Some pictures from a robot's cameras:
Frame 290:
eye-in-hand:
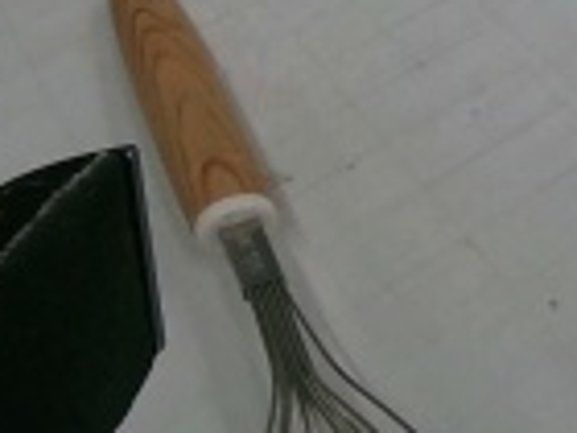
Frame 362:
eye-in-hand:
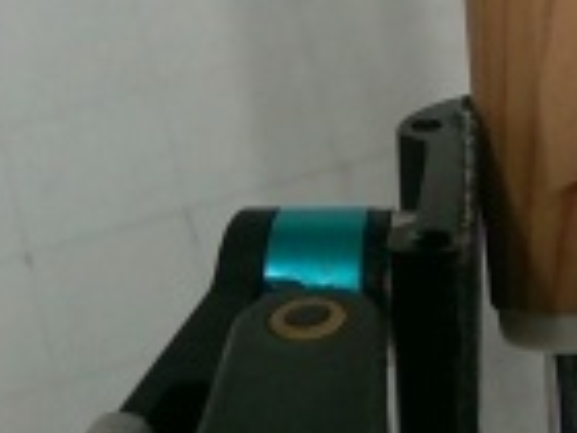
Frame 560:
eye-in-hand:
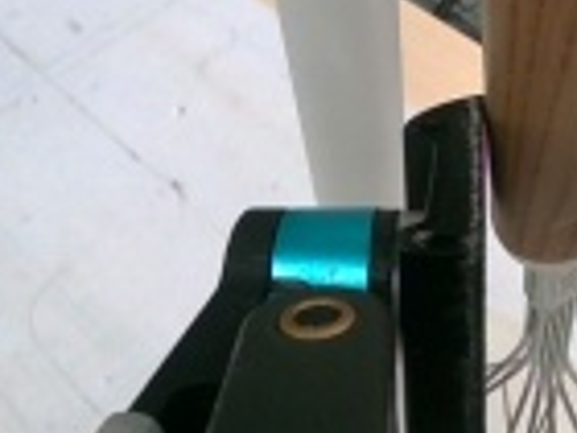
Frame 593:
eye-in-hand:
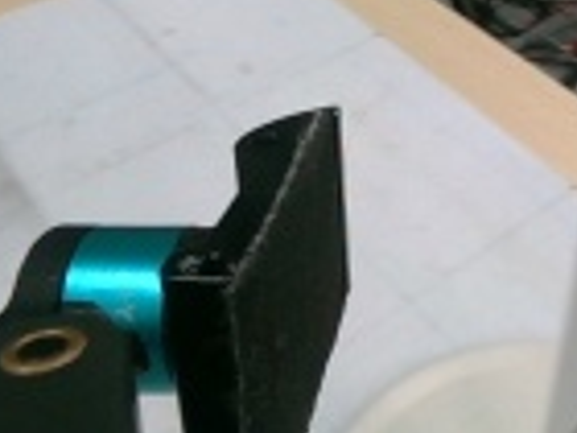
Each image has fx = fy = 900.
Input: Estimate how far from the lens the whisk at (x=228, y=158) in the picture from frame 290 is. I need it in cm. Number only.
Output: 22.8
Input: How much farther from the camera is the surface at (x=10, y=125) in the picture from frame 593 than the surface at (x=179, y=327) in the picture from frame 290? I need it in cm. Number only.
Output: 39.1
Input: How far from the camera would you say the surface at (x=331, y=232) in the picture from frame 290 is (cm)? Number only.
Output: 23.4
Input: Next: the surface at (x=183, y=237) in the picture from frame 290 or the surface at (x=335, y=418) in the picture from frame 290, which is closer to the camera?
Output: surface at (x=335, y=418) in the picture from frame 290
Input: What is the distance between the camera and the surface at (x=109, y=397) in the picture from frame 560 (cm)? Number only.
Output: 45.1
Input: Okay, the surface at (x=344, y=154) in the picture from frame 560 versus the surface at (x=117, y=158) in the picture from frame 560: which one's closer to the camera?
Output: surface at (x=344, y=154) in the picture from frame 560
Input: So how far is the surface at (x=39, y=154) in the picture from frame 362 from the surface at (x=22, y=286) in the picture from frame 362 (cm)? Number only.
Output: 2.0
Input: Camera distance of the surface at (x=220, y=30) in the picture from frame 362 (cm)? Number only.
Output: 14.1
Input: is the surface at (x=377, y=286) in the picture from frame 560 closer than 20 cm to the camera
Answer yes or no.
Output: Yes
